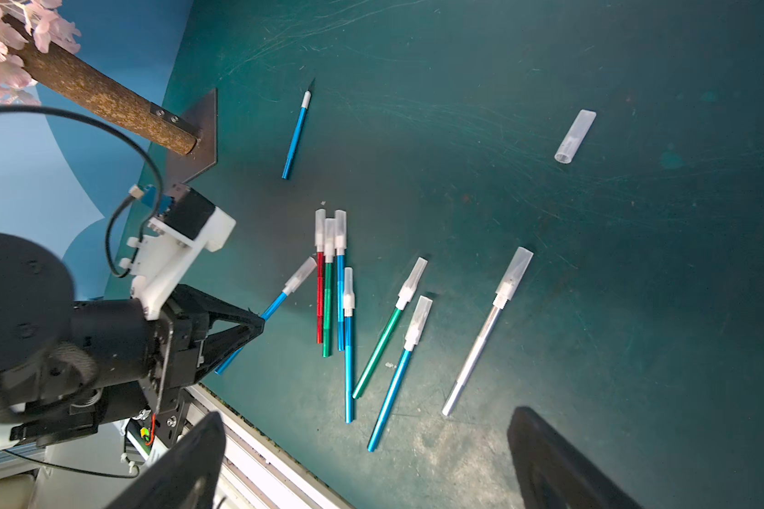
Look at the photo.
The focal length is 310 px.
Please tell me if, in the camera image, the end effector must shift up or down to be aimed at the loose cap @ x=575, y=137. -> up
To grab the loose cap @ x=575, y=137, do I steer left or right? -> right
How far forward along the gripper's pointing direction does the loose cap @ x=575, y=137 sit relative to the gripper's fingertips? Report lengths in centimeters. -> 20.0
